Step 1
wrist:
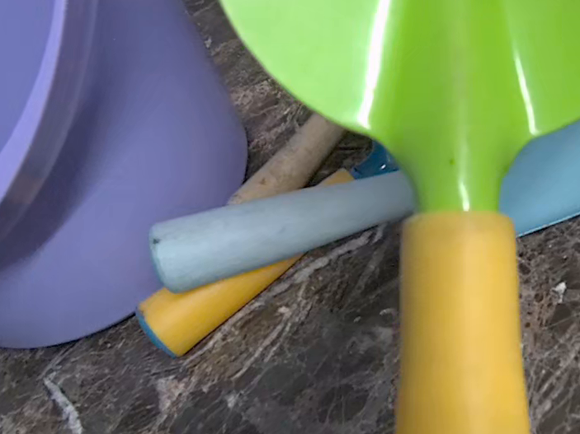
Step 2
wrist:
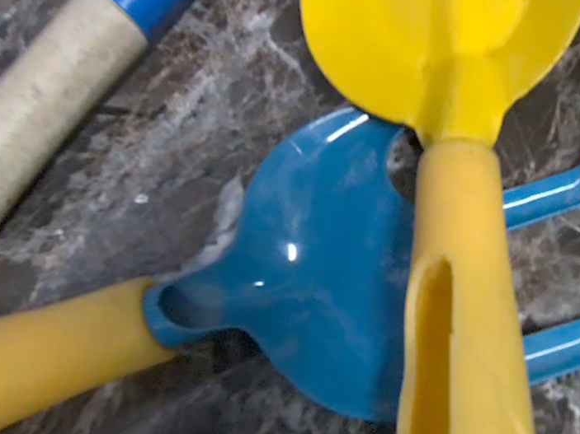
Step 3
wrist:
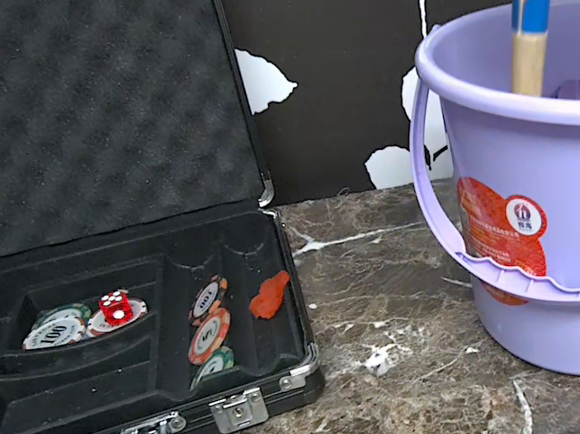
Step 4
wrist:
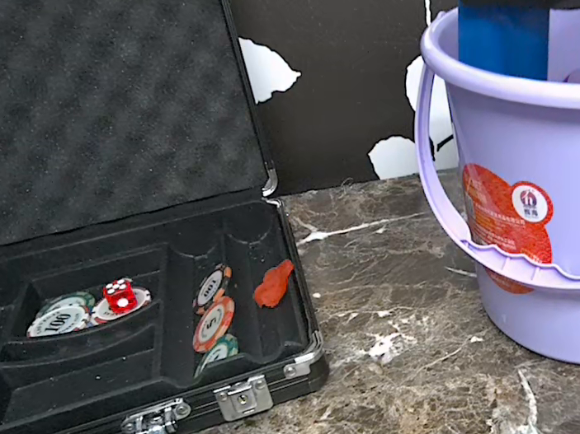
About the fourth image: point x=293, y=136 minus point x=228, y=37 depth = 4 in
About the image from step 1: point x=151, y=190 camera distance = 10 in
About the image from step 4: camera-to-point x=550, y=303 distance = 11 in
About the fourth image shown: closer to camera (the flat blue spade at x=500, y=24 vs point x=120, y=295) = the flat blue spade at x=500, y=24
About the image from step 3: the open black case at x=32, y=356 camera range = 17 in
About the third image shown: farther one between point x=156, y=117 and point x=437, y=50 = point x=156, y=117
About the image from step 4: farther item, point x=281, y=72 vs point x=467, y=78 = point x=281, y=72
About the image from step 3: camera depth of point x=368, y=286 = 18 in
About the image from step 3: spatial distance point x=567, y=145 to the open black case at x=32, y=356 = 15 in
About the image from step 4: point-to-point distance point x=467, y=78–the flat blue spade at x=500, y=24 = 2 in
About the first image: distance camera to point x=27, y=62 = 8 in
